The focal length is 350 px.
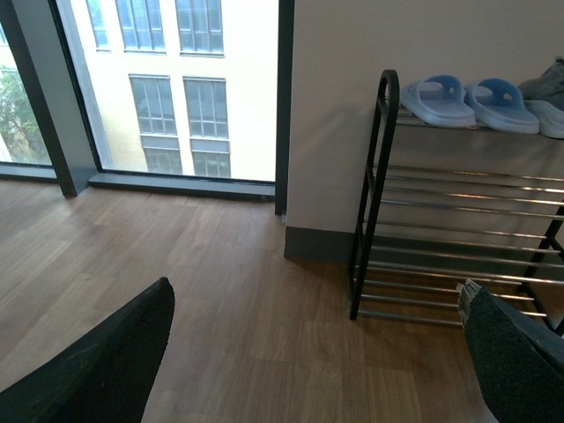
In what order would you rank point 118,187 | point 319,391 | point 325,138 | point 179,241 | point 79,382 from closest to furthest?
point 79,382
point 319,391
point 325,138
point 179,241
point 118,187

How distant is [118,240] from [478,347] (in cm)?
112.5

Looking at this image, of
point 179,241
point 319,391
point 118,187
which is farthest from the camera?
point 118,187

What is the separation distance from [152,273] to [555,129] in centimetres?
90.8

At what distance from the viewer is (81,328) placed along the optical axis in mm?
784

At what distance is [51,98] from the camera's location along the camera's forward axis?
4.058ft

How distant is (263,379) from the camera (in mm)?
689

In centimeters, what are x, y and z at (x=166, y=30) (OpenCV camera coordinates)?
(-40.8, -65.6, 123.0)

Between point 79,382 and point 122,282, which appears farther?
point 122,282

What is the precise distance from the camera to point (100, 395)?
66 mm

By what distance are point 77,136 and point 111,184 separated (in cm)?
22.7

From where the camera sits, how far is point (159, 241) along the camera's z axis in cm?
106.9

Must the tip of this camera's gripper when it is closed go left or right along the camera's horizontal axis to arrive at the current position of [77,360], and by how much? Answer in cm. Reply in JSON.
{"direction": "left", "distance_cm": 4.8}

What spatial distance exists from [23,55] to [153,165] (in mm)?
566

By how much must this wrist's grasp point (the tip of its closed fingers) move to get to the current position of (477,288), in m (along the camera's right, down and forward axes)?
(0.044, -0.002, -0.008)

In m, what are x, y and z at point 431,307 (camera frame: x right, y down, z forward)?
(0.366, 0.224, 0.857)

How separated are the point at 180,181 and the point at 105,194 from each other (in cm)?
28.0

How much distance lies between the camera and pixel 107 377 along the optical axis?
0.068 metres

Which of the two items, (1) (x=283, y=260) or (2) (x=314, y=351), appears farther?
(1) (x=283, y=260)

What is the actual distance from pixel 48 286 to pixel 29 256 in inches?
6.85

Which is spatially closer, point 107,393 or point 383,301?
point 107,393

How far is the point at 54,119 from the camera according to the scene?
1256 mm

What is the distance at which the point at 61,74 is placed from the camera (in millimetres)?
1262

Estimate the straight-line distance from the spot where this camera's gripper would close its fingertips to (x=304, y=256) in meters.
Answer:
0.939

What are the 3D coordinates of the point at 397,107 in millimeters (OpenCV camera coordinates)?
(189, -180, 576)

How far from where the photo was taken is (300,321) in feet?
2.680

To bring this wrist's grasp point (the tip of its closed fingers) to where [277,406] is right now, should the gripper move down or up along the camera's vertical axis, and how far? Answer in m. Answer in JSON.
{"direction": "down", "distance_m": 0.327}
